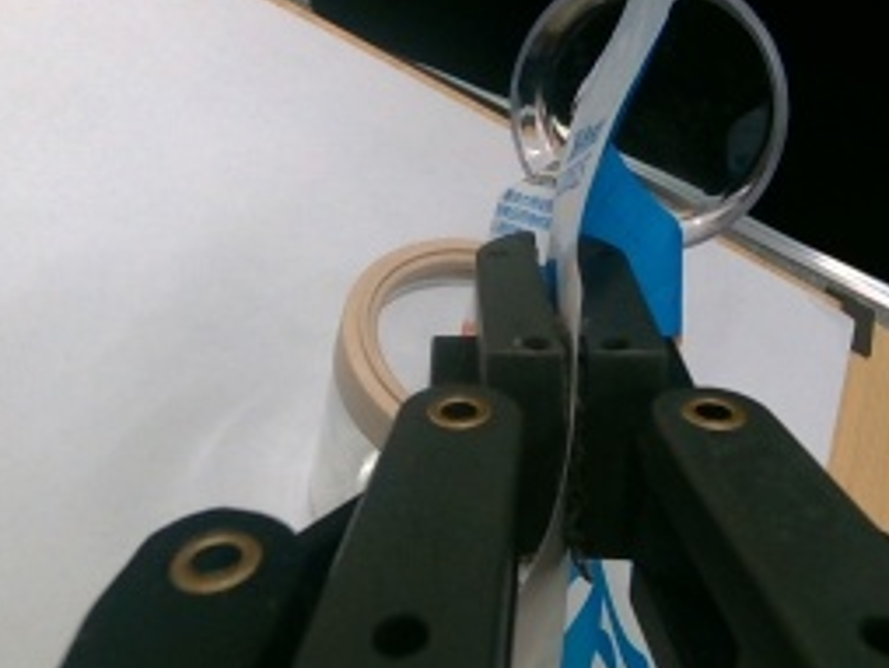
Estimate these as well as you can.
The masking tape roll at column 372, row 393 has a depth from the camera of nineteen centimetres.
